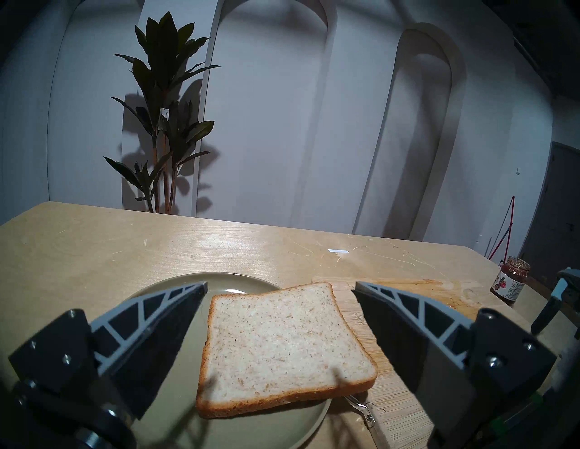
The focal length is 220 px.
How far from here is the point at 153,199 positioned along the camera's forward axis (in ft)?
4.662

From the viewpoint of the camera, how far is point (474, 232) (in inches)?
86.75

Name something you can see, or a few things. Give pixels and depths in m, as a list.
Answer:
- small metal utensil (361, 410): 0.150 m

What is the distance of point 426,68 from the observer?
1.669m

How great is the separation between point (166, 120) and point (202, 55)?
48.3 cm

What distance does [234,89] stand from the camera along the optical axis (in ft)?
4.913

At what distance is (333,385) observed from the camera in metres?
0.138

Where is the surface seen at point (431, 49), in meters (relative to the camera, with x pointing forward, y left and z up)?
(1.611, -1.311, 1.555)

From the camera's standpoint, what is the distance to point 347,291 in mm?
289

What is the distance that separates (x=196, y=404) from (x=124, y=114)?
5.555 ft

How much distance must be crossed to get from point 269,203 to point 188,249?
1499 millimetres

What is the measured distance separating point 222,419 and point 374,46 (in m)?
1.986

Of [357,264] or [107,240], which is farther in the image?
[357,264]

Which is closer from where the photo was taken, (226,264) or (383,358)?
(383,358)

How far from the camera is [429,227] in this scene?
1.998 m

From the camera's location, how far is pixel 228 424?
127 millimetres

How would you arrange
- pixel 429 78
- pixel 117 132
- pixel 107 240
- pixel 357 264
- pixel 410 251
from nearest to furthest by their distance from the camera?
pixel 107 240
pixel 357 264
pixel 410 251
pixel 117 132
pixel 429 78

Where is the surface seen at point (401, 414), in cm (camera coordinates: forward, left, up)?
(13.9, -8.9, -14.8)
